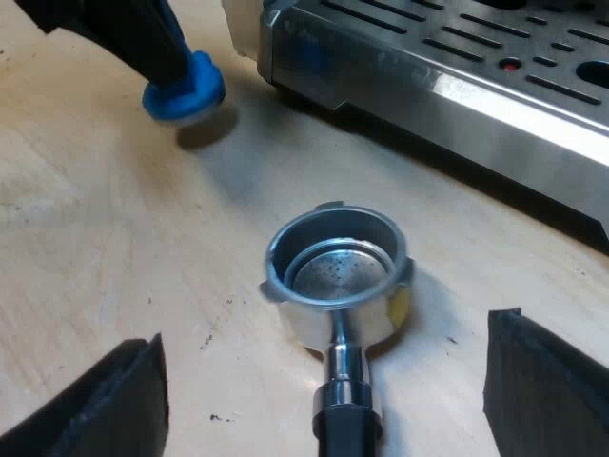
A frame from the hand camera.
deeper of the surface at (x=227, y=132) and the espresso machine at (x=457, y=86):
the surface at (x=227, y=132)
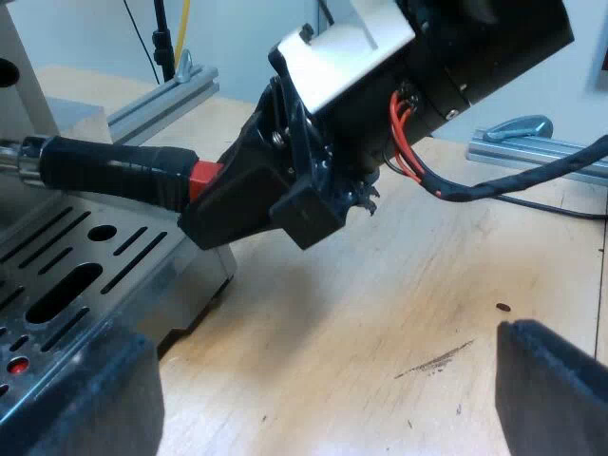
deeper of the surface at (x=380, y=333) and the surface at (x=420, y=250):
the surface at (x=420, y=250)
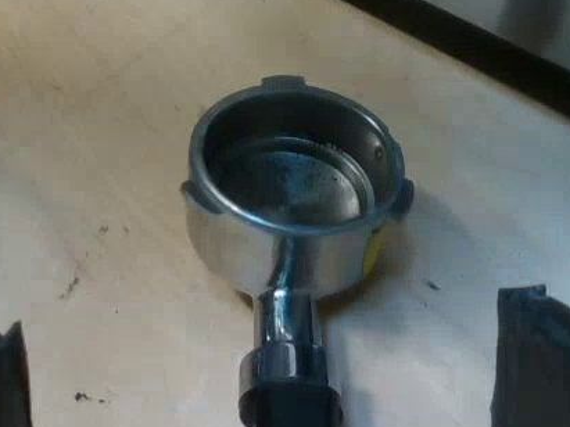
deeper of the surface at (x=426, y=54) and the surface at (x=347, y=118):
the surface at (x=426, y=54)
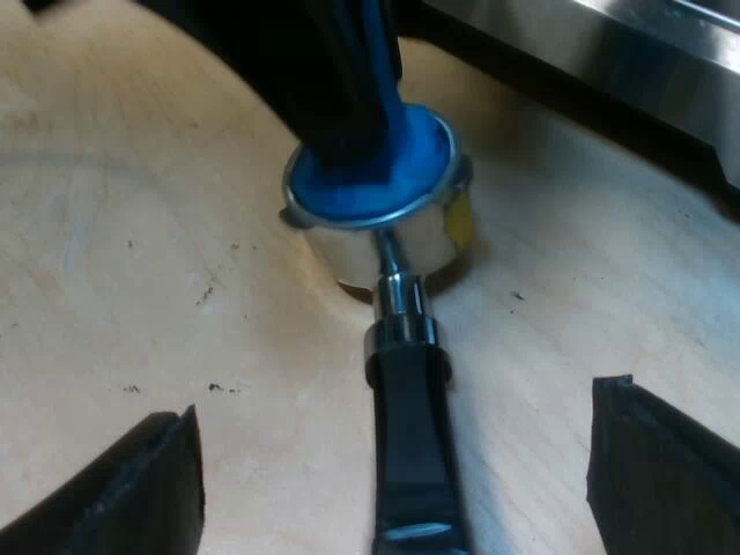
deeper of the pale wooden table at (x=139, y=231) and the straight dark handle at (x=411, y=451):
the pale wooden table
